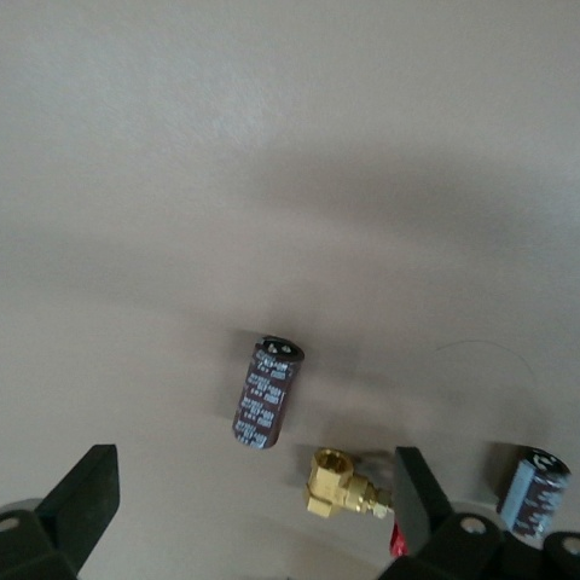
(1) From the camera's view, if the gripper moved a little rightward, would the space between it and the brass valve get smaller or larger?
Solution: smaller
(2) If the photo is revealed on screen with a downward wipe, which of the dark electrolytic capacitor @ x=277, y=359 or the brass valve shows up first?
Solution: the dark electrolytic capacitor
